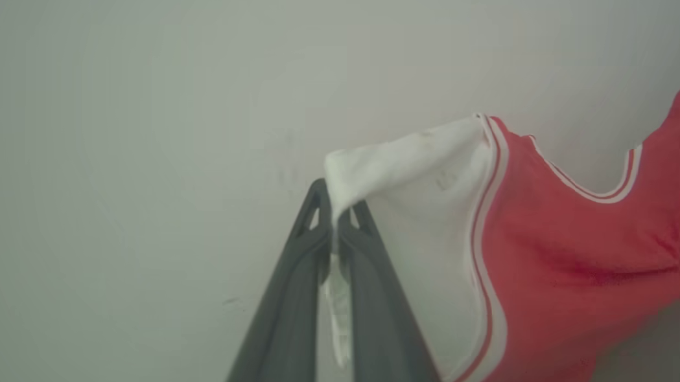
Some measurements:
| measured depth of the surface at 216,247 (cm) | 30 |
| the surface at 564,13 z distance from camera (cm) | 28 |
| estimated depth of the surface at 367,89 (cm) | 27 |
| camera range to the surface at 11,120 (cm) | 24 |
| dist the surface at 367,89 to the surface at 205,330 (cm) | 29 |
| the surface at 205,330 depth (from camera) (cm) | 33 |
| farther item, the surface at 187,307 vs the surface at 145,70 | surface at 187,307 |
